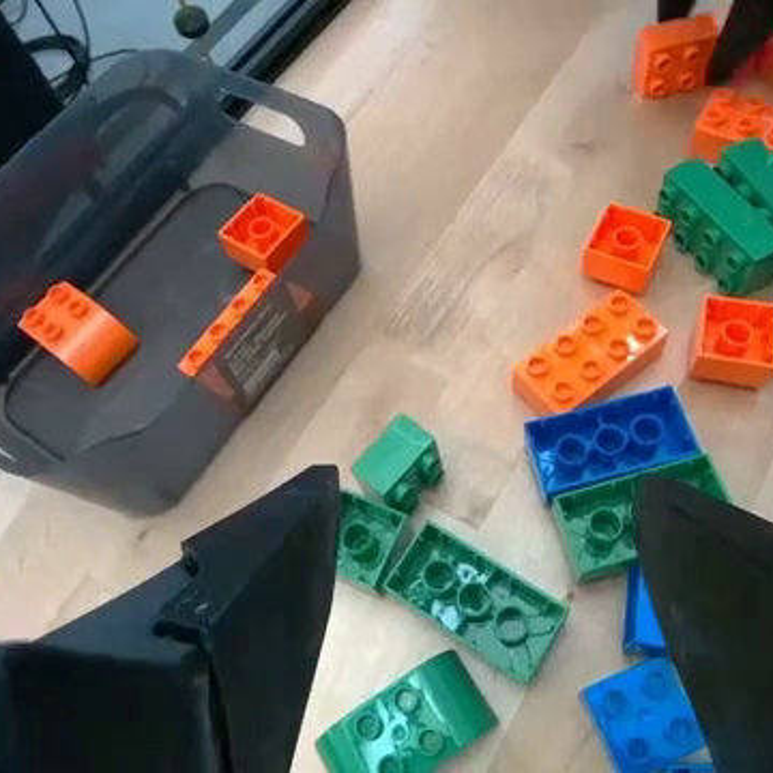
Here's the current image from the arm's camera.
<question>Side of the green block near column 733, row 243 with respect to the end effector: left or right?</question>
<answer>Right</answer>
<question>Side of the green studded plastic brick near column 394, row 469 with respect to the end effector: left or right?</question>
<answer>Left</answer>
<question>In the camera's picture, would you move the gripper up or down to point at the green block near column 733, row 243?</question>
<answer>Up</answer>
<question>Distance the end effector must still advance to come level with the green studded plastic brick near column 394, row 469?</question>
<answer>15.9 cm</answer>
